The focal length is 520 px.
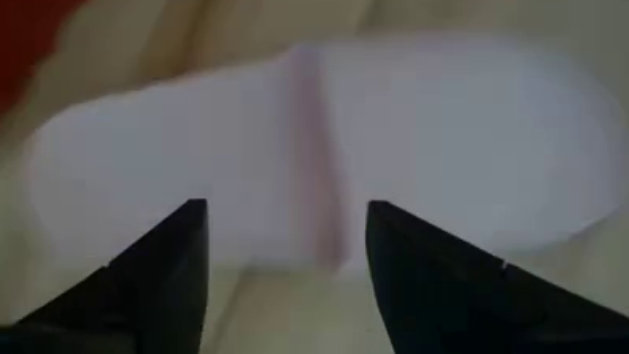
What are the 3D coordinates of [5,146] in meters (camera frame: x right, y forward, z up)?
(-0.147, 0.226, 0.014)

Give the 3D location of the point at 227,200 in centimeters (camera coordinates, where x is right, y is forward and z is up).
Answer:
(-4.0, 23.3, -1.1)

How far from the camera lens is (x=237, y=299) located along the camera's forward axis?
235mm

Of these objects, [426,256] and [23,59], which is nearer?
[426,256]

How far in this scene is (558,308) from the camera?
6.8cm

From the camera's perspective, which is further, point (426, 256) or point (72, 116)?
point (72, 116)

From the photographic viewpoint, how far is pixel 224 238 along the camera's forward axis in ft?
0.766

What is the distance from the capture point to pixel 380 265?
4.00 inches

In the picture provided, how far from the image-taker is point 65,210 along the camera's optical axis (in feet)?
0.749

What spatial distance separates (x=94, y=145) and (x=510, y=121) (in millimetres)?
190

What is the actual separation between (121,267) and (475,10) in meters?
0.215

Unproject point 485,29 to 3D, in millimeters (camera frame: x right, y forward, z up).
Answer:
(76, 241, 67)

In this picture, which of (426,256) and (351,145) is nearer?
(426,256)

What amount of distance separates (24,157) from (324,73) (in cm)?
14.7

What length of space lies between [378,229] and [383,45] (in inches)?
6.05

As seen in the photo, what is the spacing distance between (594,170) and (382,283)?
182mm

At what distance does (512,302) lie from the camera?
6.9cm

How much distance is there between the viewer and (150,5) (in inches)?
9.03

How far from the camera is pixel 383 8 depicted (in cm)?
23.7

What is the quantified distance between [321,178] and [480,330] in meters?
0.168

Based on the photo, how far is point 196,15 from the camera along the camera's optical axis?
23.1 centimetres
